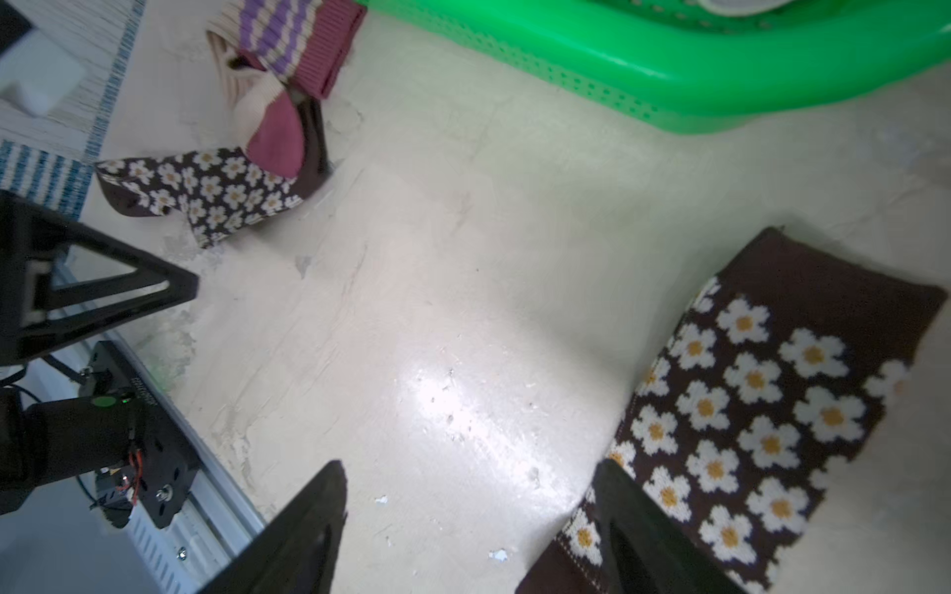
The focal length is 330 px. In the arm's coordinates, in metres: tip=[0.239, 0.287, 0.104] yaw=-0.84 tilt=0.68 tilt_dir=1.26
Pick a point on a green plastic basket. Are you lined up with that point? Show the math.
Green plastic basket: pixel (688, 69)
Spot straight below the gripper: (537, 413)
Gap right in the image ~ 0.058 m
Gap up in the image ~ 0.102 m
Image right, in the arm's axes = (cos(yaw), sin(yaw)) = (cos(-0.84), sin(-0.84)) = (0.667, -0.745)
Image up, in the arm's axes = (-sin(yaw), cos(yaw)) = (0.745, 0.667)
Move = gap right * image right + gap up * image up = 0.058 * (0.667, -0.745) + 0.102 * (0.745, 0.667) = (0.115, 0.025) m
New position = tip + move = (0.239, 0.287) + (0.115, 0.025) = (0.354, 0.312) m
Distance to move = sqrt(0.115**2 + 0.025**2) = 0.118 m
Lined up (within 0.02 m)? 0.118 >= 0.02, so no
